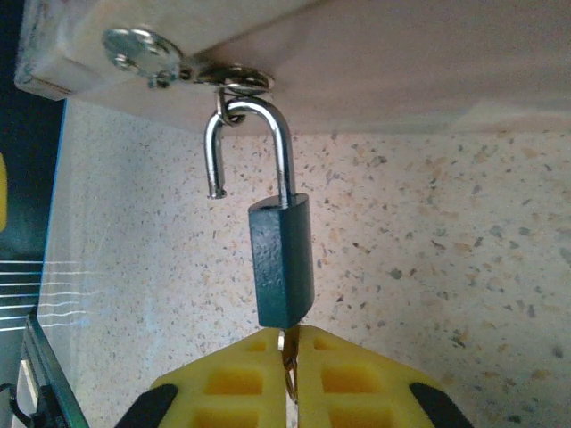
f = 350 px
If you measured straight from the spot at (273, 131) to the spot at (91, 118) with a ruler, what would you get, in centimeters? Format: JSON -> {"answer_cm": 40.7}
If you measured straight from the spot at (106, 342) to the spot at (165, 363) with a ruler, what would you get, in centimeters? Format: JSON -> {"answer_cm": 11.0}
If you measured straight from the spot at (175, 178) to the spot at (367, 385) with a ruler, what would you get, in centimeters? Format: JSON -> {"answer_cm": 18.5}
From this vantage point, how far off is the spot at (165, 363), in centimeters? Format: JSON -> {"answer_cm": 21.0}
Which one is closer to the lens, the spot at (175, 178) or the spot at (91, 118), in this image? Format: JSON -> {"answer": "spot at (175, 178)"}
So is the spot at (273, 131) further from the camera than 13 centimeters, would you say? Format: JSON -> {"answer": false}
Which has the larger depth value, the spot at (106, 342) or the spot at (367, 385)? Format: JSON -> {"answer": "spot at (106, 342)"}
